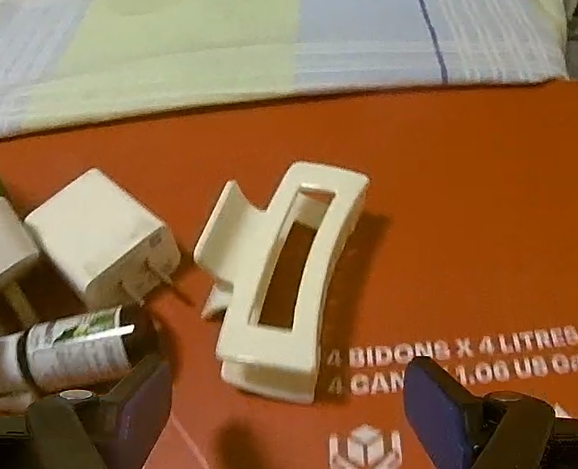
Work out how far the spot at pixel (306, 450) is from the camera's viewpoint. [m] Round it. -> around 0.19 meters
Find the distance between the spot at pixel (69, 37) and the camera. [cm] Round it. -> around 36 centimeters
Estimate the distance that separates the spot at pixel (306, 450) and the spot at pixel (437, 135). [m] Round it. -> around 0.16 meters
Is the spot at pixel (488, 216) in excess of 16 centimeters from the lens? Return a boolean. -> true
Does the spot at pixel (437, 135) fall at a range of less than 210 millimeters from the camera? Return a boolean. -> false
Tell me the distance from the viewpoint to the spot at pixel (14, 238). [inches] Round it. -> around 8 inches
